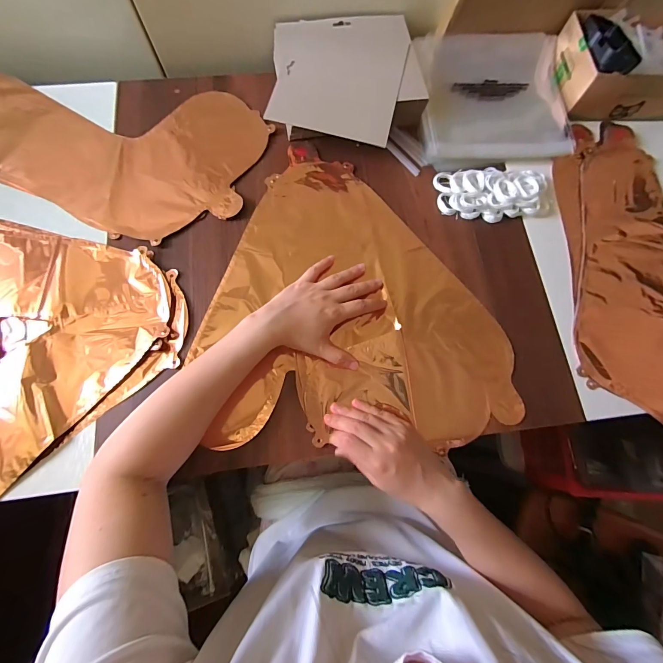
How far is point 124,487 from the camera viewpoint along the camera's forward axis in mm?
291

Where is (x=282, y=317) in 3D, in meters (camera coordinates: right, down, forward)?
(-0.054, -0.015, 0.365)

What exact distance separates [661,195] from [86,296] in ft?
2.602

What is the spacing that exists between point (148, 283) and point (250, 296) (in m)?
0.124

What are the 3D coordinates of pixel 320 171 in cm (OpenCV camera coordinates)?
(-1.6, -22.6, 47.2)

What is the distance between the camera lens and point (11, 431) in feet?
1.171

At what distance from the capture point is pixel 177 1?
50.3 cm

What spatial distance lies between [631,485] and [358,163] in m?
0.788

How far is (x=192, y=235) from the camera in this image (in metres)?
0.442

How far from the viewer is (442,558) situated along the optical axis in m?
0.364

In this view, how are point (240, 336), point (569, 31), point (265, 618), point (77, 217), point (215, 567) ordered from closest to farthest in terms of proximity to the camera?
1. point (265, 618)
2. point (240, 336)
3. point (77, 217)
4. point (569, 31)
5. point (215, 567)

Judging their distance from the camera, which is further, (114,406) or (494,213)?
(494,213)

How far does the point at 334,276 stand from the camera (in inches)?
16.19

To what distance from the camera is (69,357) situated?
0.381 m

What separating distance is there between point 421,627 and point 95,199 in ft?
1.929

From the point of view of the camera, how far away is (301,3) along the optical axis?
75.8cm

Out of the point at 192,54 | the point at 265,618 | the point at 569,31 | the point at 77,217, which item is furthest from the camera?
the point at 192,54

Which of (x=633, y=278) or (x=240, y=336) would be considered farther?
(x=633, y=278)

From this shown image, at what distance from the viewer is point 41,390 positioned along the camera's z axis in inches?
14.41

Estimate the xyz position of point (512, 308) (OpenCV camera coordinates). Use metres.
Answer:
(0.230, -0.030, 0.423)

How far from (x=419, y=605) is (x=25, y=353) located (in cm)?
48.1

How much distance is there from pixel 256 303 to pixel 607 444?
77.6 centimetres

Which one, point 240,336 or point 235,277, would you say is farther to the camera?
point 235,277
